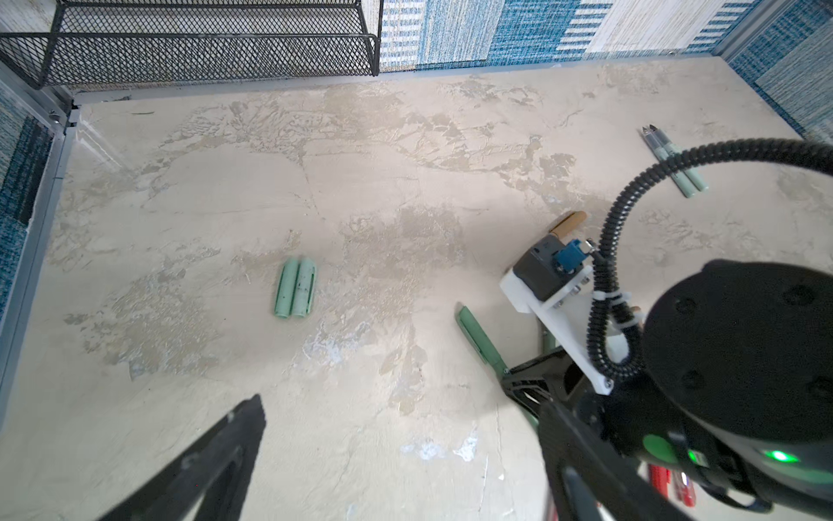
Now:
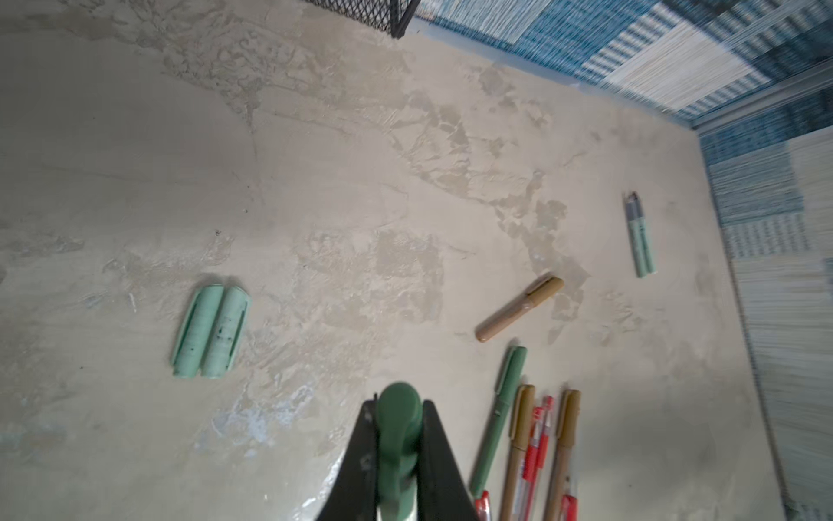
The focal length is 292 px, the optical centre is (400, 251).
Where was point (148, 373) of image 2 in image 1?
[261, 320]
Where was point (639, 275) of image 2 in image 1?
[686, 195]
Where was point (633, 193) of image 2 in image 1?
[649, 126]
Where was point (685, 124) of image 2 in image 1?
[704, 55]
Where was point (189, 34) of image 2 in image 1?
[261, 128]
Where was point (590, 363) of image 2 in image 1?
[648, 284]
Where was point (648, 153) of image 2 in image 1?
[658, 90]
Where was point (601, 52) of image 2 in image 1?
[568, 32]
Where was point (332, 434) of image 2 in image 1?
[391, 356]
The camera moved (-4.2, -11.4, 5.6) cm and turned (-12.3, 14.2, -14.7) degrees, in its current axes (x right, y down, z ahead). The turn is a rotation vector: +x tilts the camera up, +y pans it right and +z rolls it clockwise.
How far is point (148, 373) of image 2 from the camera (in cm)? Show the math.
Match in image 1: (261, 320)
Lens distortion: small
Corrected for the turn = (261, 320) rotated by (12.3, -14.2, 14.7) degrees = (154, 209)
Parallax in y = 209 - 373 = -164 px
Pixels from centre = 209 - 251 = -42 px
Depth = (focal length * move down - pixels from centre * move ahead) / parallax = (292 * (-11.4) - (-42) * 5.6) / (-164) = (-3328.8 - (-235.2)) / (-164) = -3093.6 / (-164) = 18.9 cm
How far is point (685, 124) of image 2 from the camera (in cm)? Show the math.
Match in image 1: (704, 55)
Lens distortion: small, but non-square pixels can throw off triangulation
Depth ~ 61.1 cm
